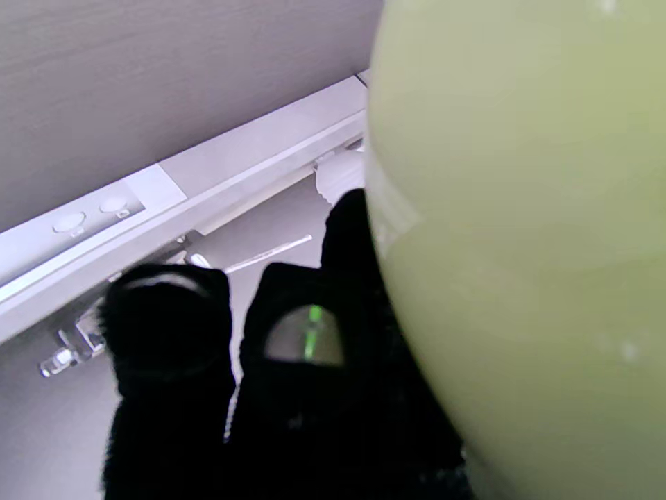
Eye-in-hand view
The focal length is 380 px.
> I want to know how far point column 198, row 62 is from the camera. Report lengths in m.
I'd say 0.320 metres.
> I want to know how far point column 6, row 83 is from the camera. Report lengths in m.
I'd say 0.221 metres.
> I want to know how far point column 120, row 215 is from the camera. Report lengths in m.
I'd say 0.383 metres.
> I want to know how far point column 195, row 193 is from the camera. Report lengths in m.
I'd say 0.415 metres.
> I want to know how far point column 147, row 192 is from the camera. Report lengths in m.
I'd say 0.401 metres.
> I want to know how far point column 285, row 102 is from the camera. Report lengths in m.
I'd say 0.501 metres.
